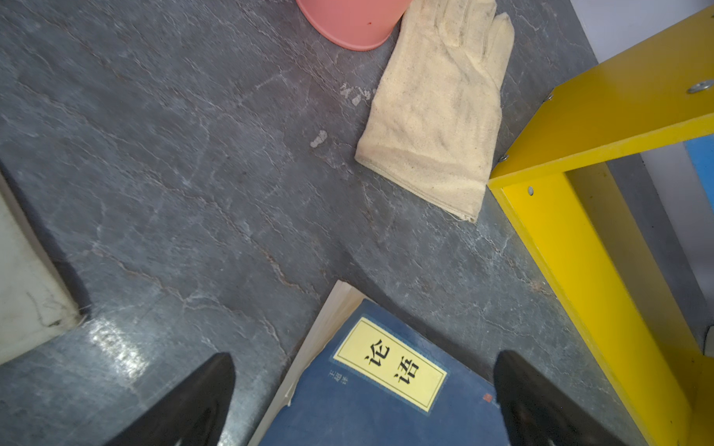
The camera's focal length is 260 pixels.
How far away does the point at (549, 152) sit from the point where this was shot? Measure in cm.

The camera is 22.8 cm from the point at (549, 152).

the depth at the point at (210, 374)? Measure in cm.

Depth: 8.2 cm.

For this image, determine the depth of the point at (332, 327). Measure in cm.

Looks like 16.4 cm.

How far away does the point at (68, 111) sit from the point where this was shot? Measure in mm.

Roughly 141 mm from the viewpoint.

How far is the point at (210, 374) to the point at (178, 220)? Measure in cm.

About 10.7 cm, straight-line.

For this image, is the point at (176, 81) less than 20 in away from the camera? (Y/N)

Y

